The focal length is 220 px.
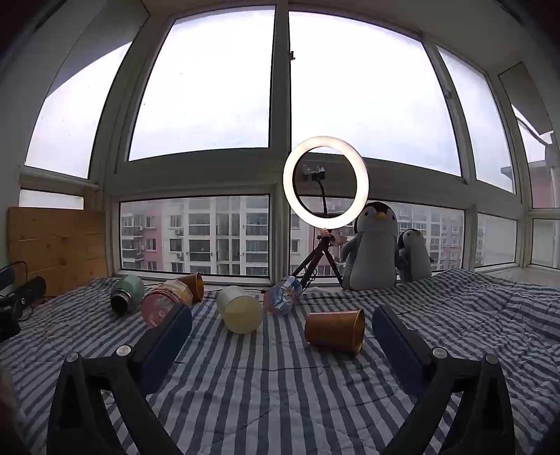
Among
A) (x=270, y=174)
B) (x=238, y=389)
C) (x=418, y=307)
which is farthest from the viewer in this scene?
(x=270, y=174)

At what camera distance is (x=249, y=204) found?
28.72 inches

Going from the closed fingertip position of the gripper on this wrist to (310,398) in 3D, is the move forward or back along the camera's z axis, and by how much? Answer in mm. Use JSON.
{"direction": "forward", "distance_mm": 65}

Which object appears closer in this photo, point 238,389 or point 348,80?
point 238,389

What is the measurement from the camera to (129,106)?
613 mm

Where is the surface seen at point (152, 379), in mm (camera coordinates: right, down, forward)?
(-50, 54, 62)

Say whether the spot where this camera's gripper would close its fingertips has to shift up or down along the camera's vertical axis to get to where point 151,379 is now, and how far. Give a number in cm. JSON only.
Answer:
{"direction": "down", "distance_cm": 1.7}

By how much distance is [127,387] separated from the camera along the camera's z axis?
0.045 metres

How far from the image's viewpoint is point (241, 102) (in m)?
0.656

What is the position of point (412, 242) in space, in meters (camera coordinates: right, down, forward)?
(0.451, -0.001, 0.643)

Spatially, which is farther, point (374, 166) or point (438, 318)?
point (374, 166)

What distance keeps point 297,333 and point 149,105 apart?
970 millimetres

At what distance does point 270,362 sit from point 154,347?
241 mm

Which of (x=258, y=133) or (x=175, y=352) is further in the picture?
(x=258, y=133)

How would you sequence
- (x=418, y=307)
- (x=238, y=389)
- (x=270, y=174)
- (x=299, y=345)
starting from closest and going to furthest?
1. (x=238, y=389)
2. (x=299, y=345)
3. (x=418, y=307)
4. (x=270, y=174)

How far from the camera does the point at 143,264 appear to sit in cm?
73.8

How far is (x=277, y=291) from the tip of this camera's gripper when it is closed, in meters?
0.332

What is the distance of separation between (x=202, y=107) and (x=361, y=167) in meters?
0.607

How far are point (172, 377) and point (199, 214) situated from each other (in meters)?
0.605

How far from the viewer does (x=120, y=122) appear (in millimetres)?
610

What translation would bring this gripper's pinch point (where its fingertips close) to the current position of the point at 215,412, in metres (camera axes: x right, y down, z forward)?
(-0.068, 0.137, 0.035)

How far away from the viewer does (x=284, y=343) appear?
1.062 ft

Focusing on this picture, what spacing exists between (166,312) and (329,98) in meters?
0.858

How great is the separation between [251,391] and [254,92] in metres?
0.856

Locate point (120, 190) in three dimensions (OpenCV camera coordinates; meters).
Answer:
(-0.610, -0.200, 0.642)

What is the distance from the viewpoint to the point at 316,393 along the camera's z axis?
203mm

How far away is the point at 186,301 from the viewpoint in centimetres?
35.7
